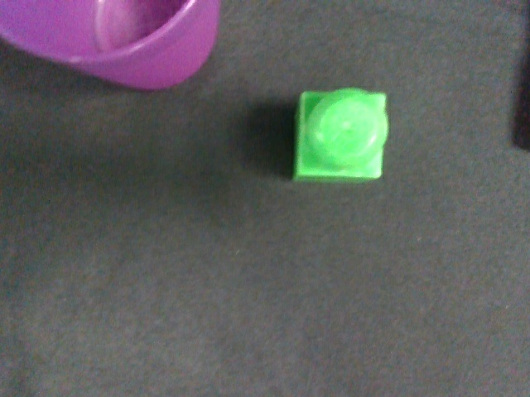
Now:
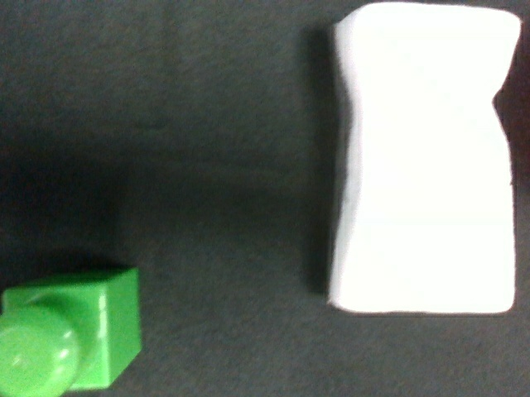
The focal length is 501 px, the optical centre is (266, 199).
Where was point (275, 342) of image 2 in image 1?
[477, 184]
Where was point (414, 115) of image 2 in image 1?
out of view
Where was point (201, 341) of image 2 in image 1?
[414, 177]
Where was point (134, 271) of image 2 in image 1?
hidden
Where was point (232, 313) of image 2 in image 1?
[442, 157]
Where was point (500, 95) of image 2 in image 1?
out of view
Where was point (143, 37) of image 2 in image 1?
out of view
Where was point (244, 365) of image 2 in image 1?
[449, 200]
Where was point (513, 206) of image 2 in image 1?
out of view
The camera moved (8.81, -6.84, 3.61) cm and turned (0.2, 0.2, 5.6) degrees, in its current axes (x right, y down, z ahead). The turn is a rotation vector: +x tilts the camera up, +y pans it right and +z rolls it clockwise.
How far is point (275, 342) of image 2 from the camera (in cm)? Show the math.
Same point in image 1: (477, 184)
Lens distortion: small
Without the rotation = (477, 184) rotated by (-0.2, -0.2, -5.6) degrees = (473, 165)
Parallax in x = 473 - 275 = 198 px
Pixels from centre = 473 - 266 = 207 px
Depth = (focal length * move right - pixels from centre * move ahead) / parallax = (501 * 8.81 - 207 * 3.61) / 198 = (4413.81 - 747.27) / 198 = 3666.54 / 198 = 18.5 cm
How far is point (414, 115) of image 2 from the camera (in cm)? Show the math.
Same point in image 1: out of view, so can't triangulate
Estimated depth ≈ 16.2 cm
